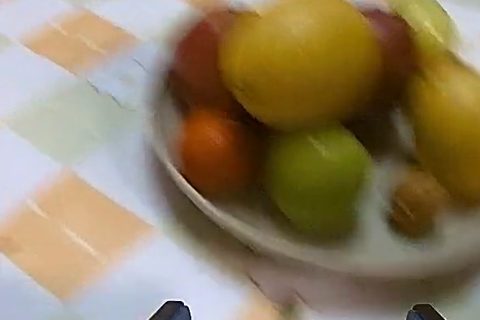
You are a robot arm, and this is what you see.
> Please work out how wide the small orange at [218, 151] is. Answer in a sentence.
The small orange at [218, 151] is approximately 1.4 inches in width.
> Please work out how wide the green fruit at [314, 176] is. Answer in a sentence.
The green fruit at [314, 176] is approximately 1.7 inches in width.
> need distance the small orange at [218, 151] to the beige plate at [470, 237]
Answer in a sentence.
Between the small orange at [218, 151] and the beige plate at [470, 237], the distance is 4.7 inches.
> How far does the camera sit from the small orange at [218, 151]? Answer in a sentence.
The camera sees the small orange at [218, 151] at a depth of 10.4 inches.
